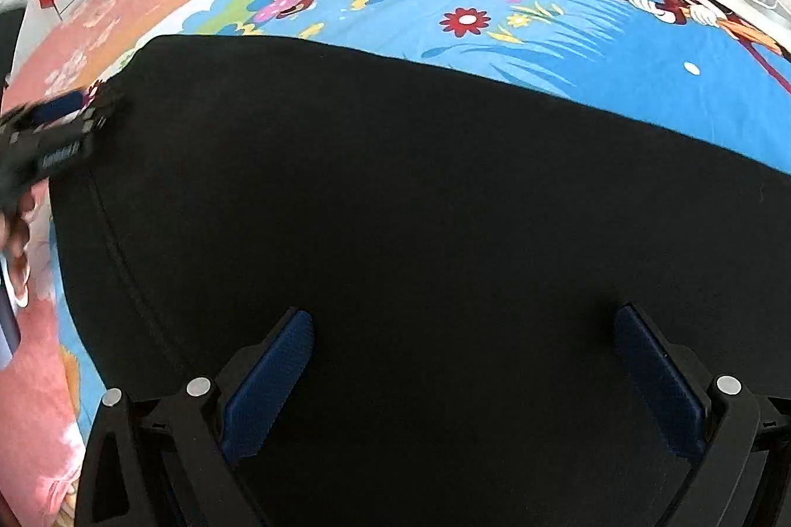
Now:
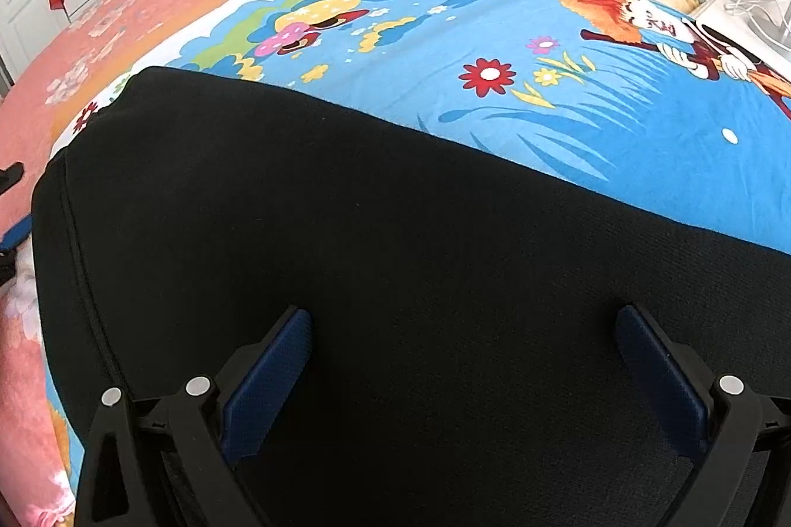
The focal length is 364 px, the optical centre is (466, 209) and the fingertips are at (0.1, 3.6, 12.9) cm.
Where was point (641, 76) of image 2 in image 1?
[606, 19]
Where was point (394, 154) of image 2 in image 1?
[386, 78]
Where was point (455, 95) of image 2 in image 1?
[436, 37]
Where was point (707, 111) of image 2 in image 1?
[670, 48]
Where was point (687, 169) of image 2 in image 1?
[646, 91]
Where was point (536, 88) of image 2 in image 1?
[508, 29]
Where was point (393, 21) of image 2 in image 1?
out of view
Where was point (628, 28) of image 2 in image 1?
out of view
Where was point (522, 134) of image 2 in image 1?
[493, 63]
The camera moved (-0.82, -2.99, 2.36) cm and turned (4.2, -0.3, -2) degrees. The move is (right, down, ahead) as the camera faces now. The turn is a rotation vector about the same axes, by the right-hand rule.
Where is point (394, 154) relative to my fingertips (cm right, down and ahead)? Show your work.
Same point in image 1: (386, 78)
Lens distortion: too large to triangulate
Depth ≈ 13.8 cm
Right of the camera = (x - centre x) * depth / focal length = (394 - 466) * 13.8 / 364 = -2.7 cm
Down from the camera = (y - centre y) * depth / focal length = (154 - 209) * 13.8 / 364 = -2.1 cm
Offset = (right, down, depth) - fingertips = (-2.7, -2.1, 13.8) - (0.1, 3.6, 12.9) = (-2.8, -5.7, 0.9) cm
Is that point where the fingertips would close? no
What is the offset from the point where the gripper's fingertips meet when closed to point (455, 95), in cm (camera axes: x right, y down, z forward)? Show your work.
Same point in image 1: (436, 37)
Lens distortion: too large to triangulate
Depth ≈ 19.0 cm
Right of the camera ≈ -0.6 cm
Down from the camera ≈ -6.1 cm
Offset = (right, down, depth) - fingertips = (-0.6, -6.1, 19.0) - (0.1, 3.6, 12.9) = (-0.7, -9.7, 6.1) cm
Is that point where the fingertips would close? no
